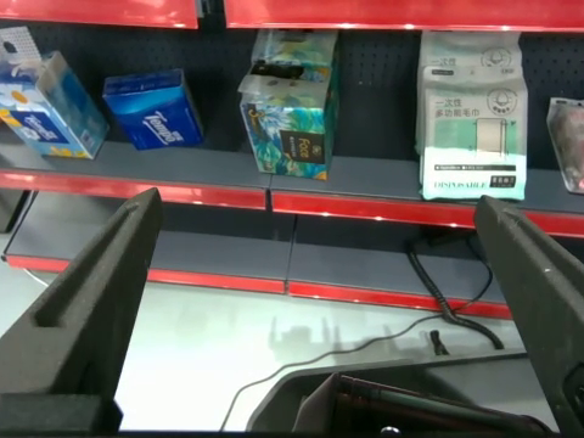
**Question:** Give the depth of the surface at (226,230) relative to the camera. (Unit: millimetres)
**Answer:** 1142 mm

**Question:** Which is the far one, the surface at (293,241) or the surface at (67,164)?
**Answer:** the surface at (293,241)

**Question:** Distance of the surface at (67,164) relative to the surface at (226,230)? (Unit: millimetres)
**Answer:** 443 mm

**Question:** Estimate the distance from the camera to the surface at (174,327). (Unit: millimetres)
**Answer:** 1176 mm

